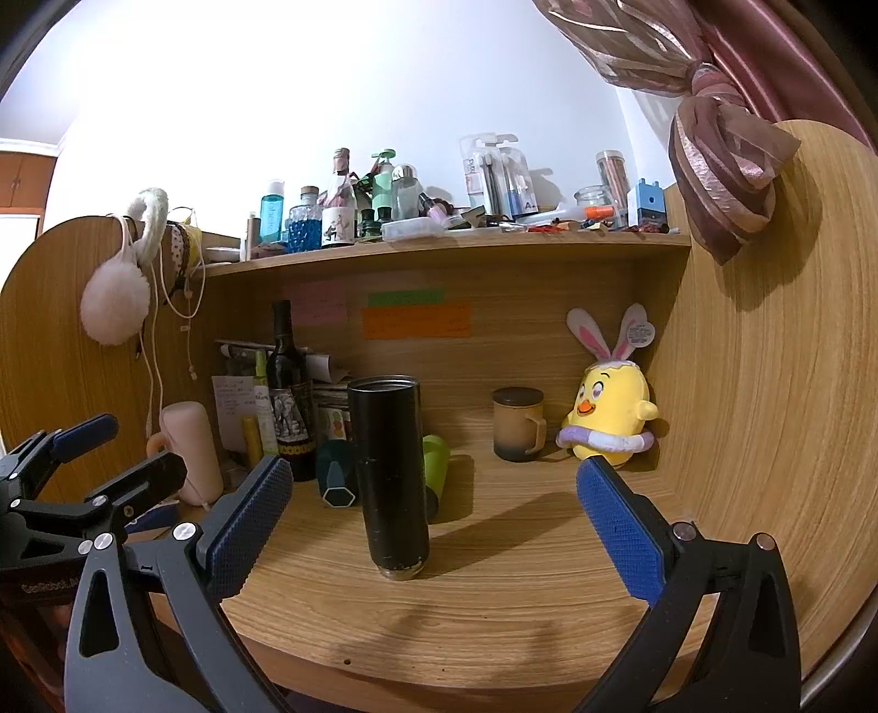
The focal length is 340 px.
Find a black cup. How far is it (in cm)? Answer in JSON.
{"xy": [392, 477], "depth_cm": 27.7}
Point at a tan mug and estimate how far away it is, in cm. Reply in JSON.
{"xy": [517, 422], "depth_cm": 54.4}
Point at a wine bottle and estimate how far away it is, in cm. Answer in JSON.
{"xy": [288, 395], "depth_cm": 48.4}
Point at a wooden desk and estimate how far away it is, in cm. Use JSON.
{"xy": [493, 593], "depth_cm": 27.5}
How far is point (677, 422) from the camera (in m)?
0.402
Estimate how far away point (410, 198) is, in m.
0.496
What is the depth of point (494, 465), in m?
0.561
